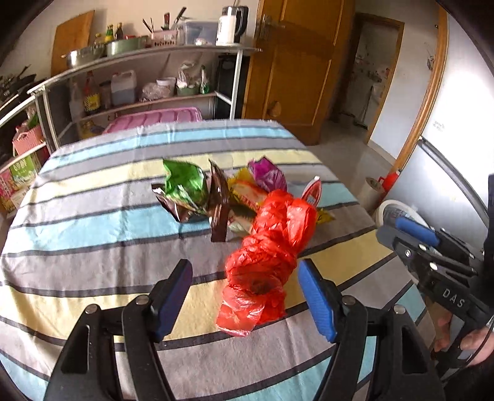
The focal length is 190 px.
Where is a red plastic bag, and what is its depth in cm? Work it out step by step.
Position in the image: (258, 269)
Edges: (231, 253), (290, 274)
Size in pixels = √((290 − 231)² + (274 − 253)²) = 63 px
Actual size ≈ 4.6 cm
Depth = focal length × actual size / size in pixels = 190 × 4.6 / 63 = 13.9 cm
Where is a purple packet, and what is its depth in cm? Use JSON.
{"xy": [266, 174], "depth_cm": 20.9}
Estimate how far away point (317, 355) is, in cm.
11.8
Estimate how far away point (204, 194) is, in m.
0.18
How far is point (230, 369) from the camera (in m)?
0.11
